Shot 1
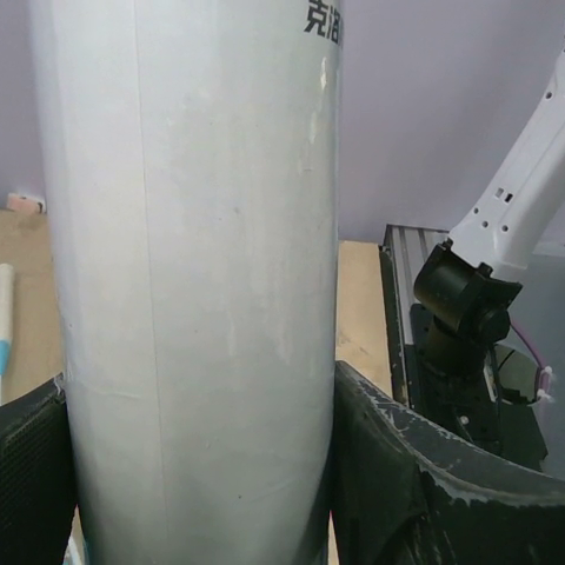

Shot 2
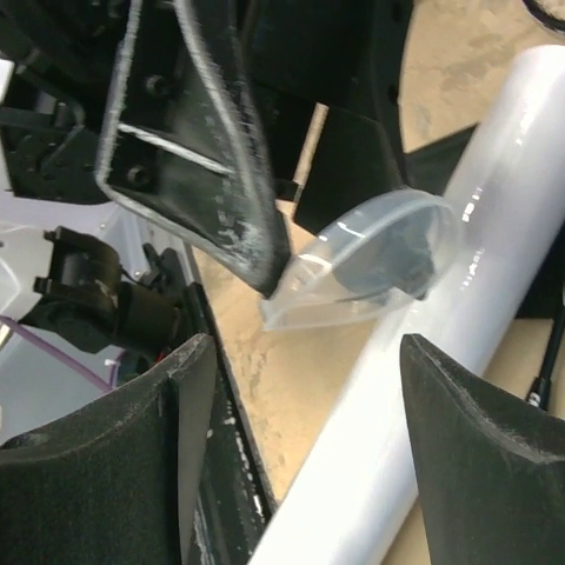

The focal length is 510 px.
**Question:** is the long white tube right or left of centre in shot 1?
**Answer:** left

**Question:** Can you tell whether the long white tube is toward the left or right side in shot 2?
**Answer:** right

